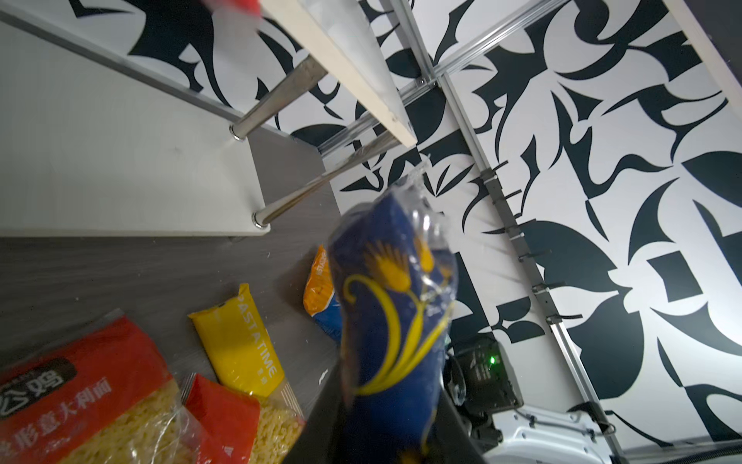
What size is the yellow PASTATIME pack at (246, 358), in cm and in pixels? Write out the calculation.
True size ≈ 13.7 cm
Edge pixels: (221, 305), (264, 396)
Apparent size = √((264 - 221)² + (396 - 305)²) = 101 px
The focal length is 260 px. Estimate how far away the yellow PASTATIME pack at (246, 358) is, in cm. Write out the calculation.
Distance from the camera = focal length × true size / apparent size = 260 × 13.7 / 101 = 35.3 cm
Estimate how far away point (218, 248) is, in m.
0.42
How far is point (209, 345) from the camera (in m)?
0.35
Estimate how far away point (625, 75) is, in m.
0.61
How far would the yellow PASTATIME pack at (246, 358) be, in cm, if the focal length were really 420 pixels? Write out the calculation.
Distance from the camera = focal length × true size / apparent size = 420 × 13.7 / 101 = 57.0 cm
